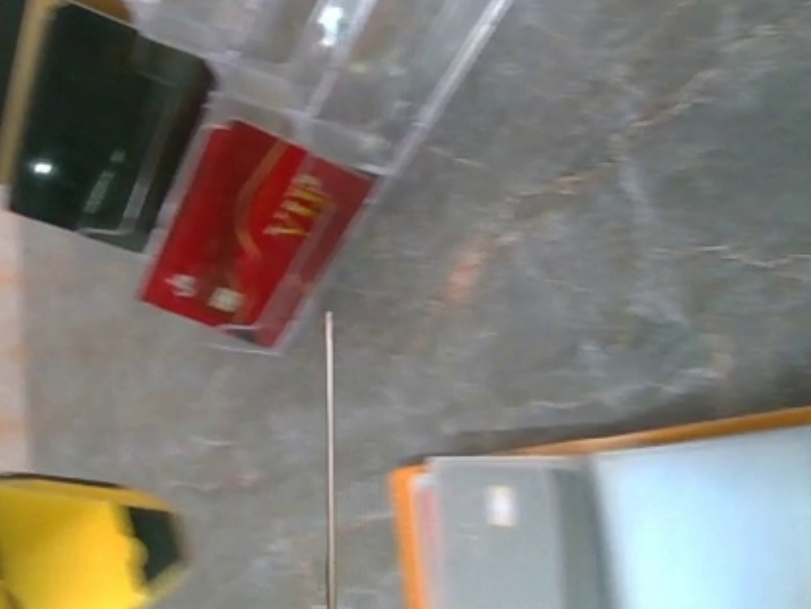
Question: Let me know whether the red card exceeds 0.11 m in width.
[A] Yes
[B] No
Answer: B

